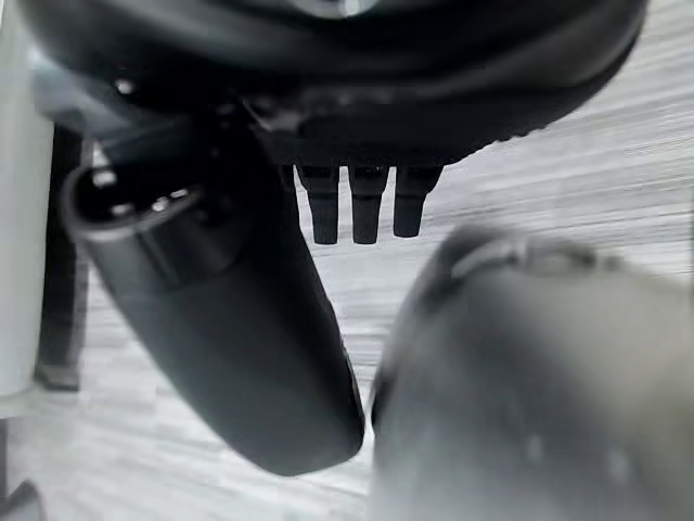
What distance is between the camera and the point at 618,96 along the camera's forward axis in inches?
20.64

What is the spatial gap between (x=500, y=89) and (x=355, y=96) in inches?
0.93

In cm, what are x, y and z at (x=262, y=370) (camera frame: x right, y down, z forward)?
(-1.6, 1.9, 6.3)

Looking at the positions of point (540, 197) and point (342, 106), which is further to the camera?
point (540, 197)

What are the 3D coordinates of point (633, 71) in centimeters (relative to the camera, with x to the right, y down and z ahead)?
(45.8, -32.1, 51.5)

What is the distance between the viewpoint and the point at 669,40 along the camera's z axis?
49.2 cm

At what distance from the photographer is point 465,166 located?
0.64 meters

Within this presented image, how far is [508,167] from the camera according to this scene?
0.60m

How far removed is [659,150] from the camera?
493 millimetres

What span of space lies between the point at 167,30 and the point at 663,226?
26.36 inches

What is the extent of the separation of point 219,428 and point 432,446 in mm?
148

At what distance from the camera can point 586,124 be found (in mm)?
545

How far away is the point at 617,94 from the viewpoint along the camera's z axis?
1.723 ft

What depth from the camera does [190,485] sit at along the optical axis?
1.02m

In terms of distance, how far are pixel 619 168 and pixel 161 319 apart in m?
0.68

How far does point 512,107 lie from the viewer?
0.06 metres

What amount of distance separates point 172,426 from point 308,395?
1.25 m

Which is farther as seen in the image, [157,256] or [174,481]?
[174,481]

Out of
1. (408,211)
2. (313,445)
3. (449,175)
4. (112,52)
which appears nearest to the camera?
(112,52)

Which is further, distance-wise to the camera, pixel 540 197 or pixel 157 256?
pixel 540 197

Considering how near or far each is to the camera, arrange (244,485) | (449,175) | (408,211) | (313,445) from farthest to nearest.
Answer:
1. (244,485)
2. (449,175)
3. (408,211)
4. (313,445)

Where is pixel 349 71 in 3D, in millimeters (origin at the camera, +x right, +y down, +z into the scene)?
(1, -30, 48)

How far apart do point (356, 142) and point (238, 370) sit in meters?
0.05
